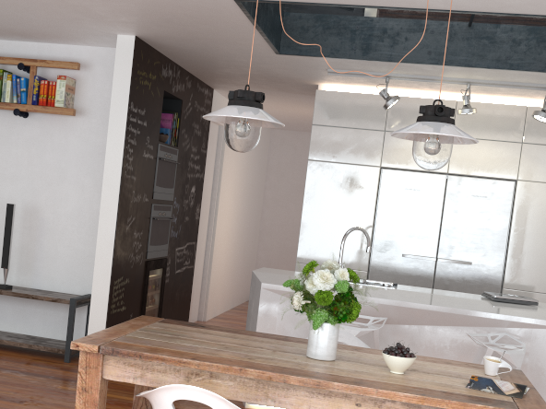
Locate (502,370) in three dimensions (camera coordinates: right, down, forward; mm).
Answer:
(1070, 780, 3865)

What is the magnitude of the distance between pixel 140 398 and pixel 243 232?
6.72 m

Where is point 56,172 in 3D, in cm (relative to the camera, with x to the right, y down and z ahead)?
(-177, -26, 664)

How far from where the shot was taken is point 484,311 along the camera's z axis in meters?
5.18

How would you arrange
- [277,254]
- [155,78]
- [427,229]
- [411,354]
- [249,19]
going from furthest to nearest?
[277,254]
[427,229]
[155,78]
[249,19]
[411,354]

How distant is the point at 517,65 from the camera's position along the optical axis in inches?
230

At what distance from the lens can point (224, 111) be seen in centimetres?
359

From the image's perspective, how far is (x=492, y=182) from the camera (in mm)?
7054

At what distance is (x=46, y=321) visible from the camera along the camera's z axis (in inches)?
261

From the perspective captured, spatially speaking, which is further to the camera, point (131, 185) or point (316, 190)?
point (316, 190)

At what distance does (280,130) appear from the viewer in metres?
12.0

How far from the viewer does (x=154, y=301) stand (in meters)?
7.10

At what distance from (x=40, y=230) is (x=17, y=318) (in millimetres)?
765

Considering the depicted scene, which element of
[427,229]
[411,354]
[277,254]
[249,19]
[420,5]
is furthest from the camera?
[277,254]

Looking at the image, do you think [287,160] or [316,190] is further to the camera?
[287,160]

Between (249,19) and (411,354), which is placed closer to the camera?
(411,354)

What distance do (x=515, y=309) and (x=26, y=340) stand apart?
3.72m

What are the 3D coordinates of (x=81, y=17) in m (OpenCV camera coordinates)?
(-1.29, -1.26, 5.52)

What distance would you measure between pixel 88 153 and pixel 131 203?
67 centimetres

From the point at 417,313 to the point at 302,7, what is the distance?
232 cm

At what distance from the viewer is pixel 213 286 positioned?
9.41 m

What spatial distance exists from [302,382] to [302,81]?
455cm

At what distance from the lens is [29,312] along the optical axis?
6.66 m
